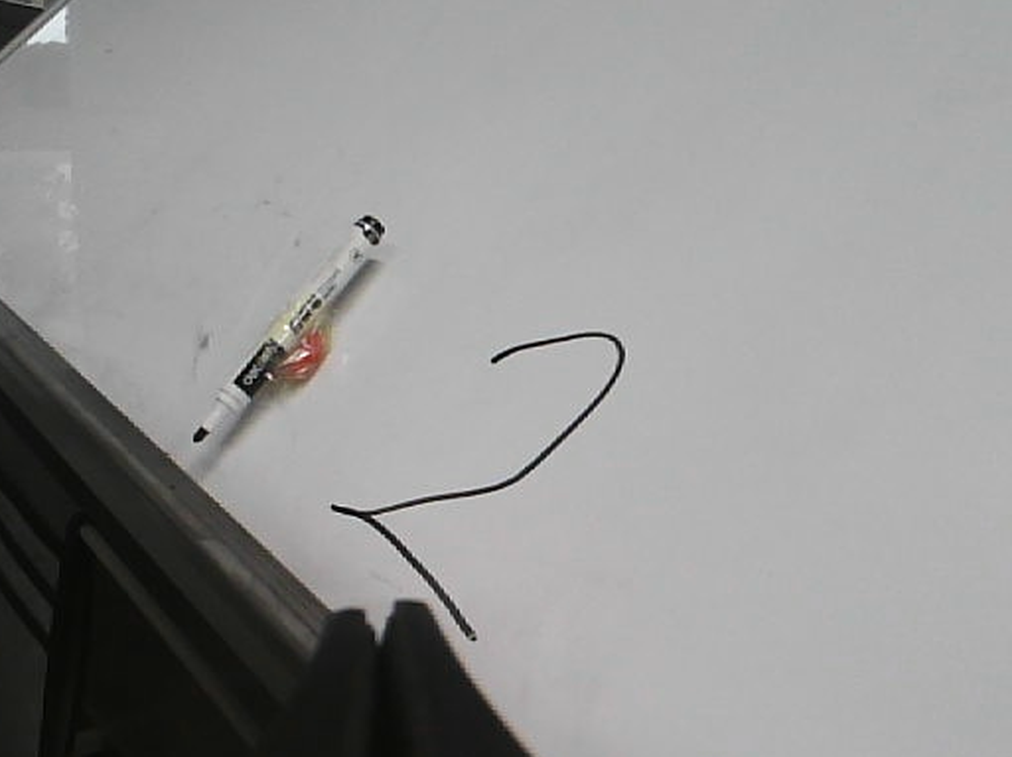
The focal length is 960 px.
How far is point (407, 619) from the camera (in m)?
0.107
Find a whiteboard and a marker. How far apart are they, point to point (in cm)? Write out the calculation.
Whiteboard: pixel (738, 604), depth ≈ 30.4 cm
Marker: pixel (344, 267), depth ≈ 45.9 cm
Gap across the image ≈ 18.4 cm
Depth gap = 45.9 - 30.4 = 15.5 cm
Distance = √(gap across the image² + depth gap²) = √(18.4² + 15.5²) = 24.1 cm
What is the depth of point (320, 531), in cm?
39.8
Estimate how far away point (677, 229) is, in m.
0.403
